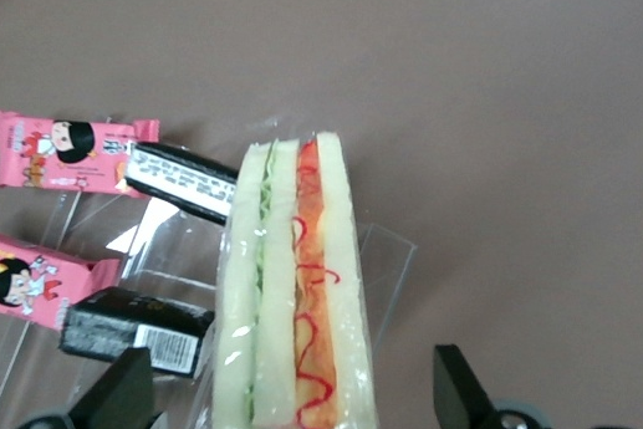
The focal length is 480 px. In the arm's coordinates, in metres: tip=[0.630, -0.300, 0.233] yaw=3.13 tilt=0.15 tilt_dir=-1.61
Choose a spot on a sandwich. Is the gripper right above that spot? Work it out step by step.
Sandwich: pixel (291, 311)
Spot straight below the gripper: (298, 345)
Gap right in the picture ≈ -0.002 m
Gap up in the picture ≈ 0.009 m
Picture right, in the arm's axes = (cos(yaw), sin(yaw)) = (cos(3.13), sin(3.13)) = (-1.000, 0.012)
Picture up, in the arm's axes = (-sin(yaw), cos(yaw)) = (-0.012, -1.000)
Move = gap right × picture right + gap up × picture up = -0.002 × (-1.000, 0.012) + 0.009 × (-0.012, -1.000) = (0.002, -0.009) m
New position = tip + move = (0.630, -0.300) + (0.002, -0.009) = (0.632, -0.309) m
Length of the move = √(0.002² + (-0.009)²) = 0.009 m
Lined up (within 0.02 m)? 0.009 < 0.02, so yes
